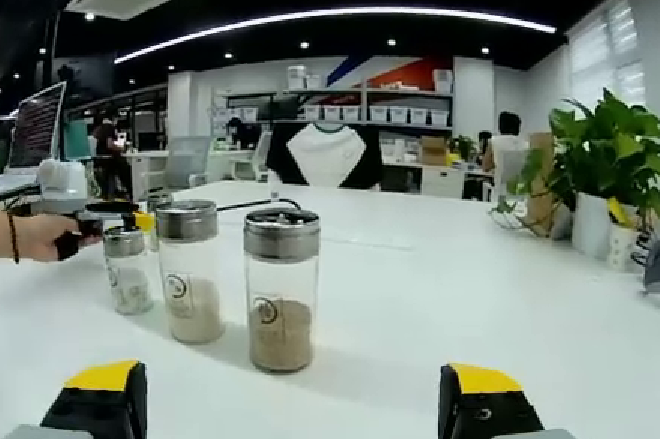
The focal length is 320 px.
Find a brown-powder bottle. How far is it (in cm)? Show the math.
Position in the image: (282, 289)
Endpoints: (246, 287), (317, 287)
Size in pixels = 317 - 246 = 71 px
True size ≈ 4.9 cm
Distance = focal length * true size / size in pixels = 320 * 4.9 / 71 = 22.1 cm
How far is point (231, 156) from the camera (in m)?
3.64
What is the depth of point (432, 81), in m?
4.39
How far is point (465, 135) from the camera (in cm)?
423.3
